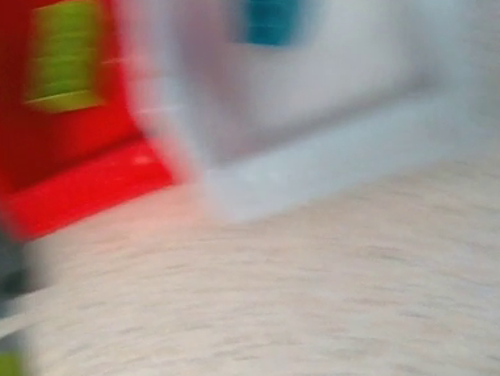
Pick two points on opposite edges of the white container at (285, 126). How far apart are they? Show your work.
Actual size ≈ 15.2 cm
Opposite edges: (138, 73), (463, 33)
Size in the image = √((463 − 138)² + (73 − 33)²) = 327 px
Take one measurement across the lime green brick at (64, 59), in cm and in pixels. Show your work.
Actual size ≈ 6.9 cm
Opposite edges: (63, 111), (66, 1)
Size in the image = √((66 − 63)² + (111 − 1)²) = 110 px
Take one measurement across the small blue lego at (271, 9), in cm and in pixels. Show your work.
Actual size ≈ 3.6 cm
Opposite edges: (234, 9), (302, 9)
Size in the image = 302 − 234 = 68 px
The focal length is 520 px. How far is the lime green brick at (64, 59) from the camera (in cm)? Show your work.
Distance = focal length × actual size / size in the image = 520 × 6.9 / 110 = 32.6 cm
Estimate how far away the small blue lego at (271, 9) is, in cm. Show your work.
Distance = focal length × actual size / size in the image = 520 × 3.6 / 68 = 27.5 cm
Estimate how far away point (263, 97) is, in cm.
27.8
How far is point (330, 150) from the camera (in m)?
0.213
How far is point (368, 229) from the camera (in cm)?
24.3
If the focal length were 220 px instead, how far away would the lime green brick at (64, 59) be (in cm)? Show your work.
Distance = focal length × actual size / size in the image = 220 × 6.9 / 110 = 13.8 cm
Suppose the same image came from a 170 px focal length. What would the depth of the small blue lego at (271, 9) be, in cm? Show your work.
Distance = focal length × actual size / size in the image = 170 × 3.6 / 68 = 9.0 cm
